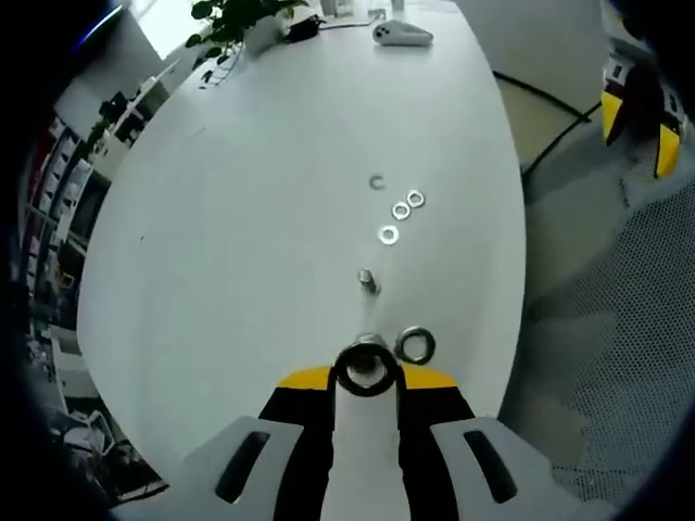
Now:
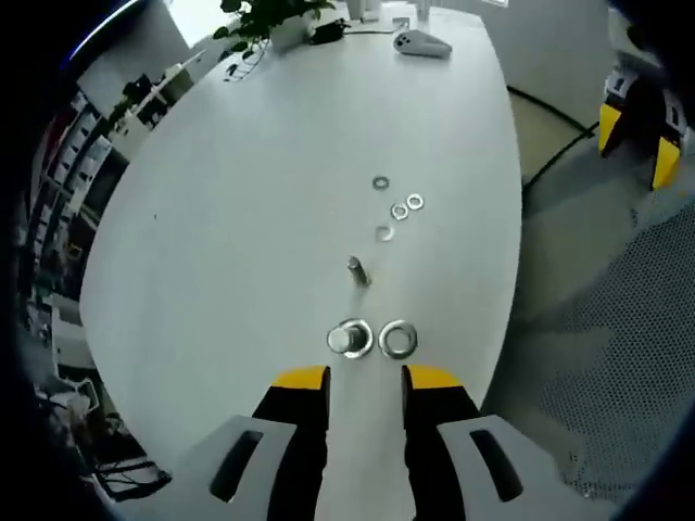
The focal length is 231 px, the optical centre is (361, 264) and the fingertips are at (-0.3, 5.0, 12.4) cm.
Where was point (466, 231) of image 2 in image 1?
[471, 226]
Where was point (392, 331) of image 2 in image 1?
[408, 339]
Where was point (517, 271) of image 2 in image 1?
[525, 263]
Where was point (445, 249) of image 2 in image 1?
[452, 246]
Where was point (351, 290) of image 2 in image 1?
[362, 301]
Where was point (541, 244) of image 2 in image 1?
[545, 231]
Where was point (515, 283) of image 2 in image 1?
[523, 274]
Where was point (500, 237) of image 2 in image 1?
[505, 228]
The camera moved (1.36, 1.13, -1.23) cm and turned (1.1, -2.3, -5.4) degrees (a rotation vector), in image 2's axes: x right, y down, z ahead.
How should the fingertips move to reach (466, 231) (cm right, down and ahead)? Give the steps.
Match in image 1: (471, 226)
Lens distortion: too large to triangulate
Depth by eye ~ 22.9 cm
Right of the camera ~ 11.4 cm
Down from the camera ~ -3.6 cm
From the fingertips = (right, down, depth) - fingertips = (11.4, -3.6, 22.9) - (-0.3, 5.0, 12.4) = (11.7, -8.6, 10.5) cm
Would closing now pinch that exact spot? no
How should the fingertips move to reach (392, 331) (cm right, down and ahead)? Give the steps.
Match in image 1: (408, 339)
Lens distortion: small
Corrected for the turn = (408, 339) rotated by (-1.1, 2.3, 5.4) degrees = (410, 349)
Shift in x = 410 - 392 = 18 px
Pixels from centre = 410 - 361 = 49 px
Depth = (focal length * move right - pixels from centre * move ahead) / shift = (231 * 1.36 - 49 * (-1.23)) / 18 = (314.16 - (-60.27)) / 18 = 374.43 / 18 = 20.8 cm
Right of the camera ~ 3.0 cm
Down from the camera ~ 6.3 cm
From the fingertips = (right, down, depth) - fingertips = (3.0, 6.3, 20.8) - (-0.3, 5.0, 12.4) = (3.3, 1.3, 8.4) cm
Would closing now pinch that exact spot? no
